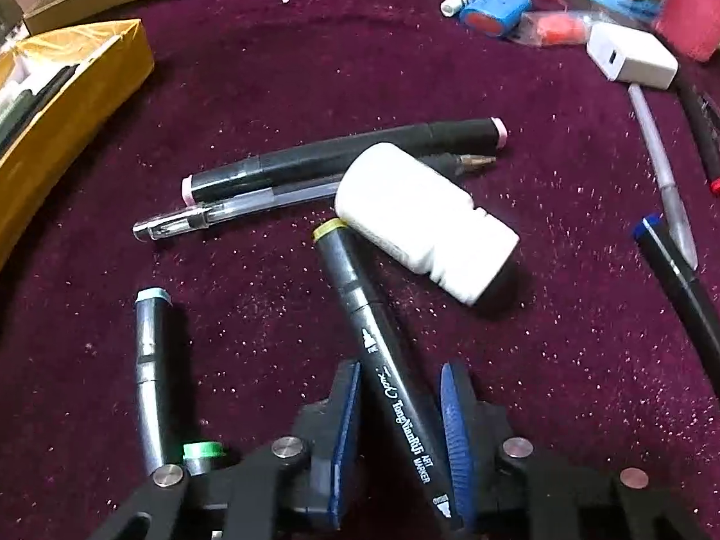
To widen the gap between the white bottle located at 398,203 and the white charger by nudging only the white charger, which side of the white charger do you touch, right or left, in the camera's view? left
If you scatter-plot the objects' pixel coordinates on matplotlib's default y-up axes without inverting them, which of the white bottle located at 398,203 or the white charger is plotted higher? the white bottle
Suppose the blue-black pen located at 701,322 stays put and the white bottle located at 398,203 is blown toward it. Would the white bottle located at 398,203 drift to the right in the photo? yes
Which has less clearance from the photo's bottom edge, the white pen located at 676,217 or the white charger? the white pen
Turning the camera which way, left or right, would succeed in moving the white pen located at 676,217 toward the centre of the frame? right
